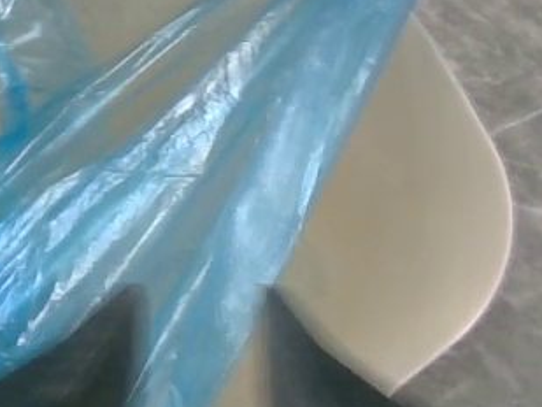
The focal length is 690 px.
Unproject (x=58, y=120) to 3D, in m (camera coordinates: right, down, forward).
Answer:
(-0.064, -0.025, 0.206)

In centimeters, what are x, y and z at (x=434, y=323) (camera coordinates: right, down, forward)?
(4.8, 3.6, 20.7)

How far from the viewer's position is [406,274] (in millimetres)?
221

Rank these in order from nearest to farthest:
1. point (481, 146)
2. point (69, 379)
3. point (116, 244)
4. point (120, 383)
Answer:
point (69, 379) < point (120, 383) < point (116, 244) < point (481, 146)

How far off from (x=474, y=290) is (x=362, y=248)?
0.131ft

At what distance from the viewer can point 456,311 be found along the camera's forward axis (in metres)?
0.207

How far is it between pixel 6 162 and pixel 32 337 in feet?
0.172

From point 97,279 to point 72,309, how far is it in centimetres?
1.1

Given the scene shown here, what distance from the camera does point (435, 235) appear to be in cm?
22.0

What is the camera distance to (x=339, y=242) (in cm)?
23.4

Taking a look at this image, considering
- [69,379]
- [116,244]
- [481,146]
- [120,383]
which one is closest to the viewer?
[69,379]

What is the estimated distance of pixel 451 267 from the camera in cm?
21.3

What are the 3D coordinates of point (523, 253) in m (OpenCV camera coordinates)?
(0.172, 0.034, 0.482)

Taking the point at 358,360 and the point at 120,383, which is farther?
the point at 358,360

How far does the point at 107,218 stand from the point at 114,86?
0.136 ft

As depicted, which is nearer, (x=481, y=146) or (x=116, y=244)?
(x=116, y=244)

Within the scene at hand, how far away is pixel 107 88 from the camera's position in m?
0.208

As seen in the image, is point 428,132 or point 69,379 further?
point 428,132

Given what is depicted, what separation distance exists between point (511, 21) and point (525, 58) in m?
0.029

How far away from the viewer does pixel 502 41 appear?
0.510 meters

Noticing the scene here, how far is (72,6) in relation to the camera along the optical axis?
8.56 inches

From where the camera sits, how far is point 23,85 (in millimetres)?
207
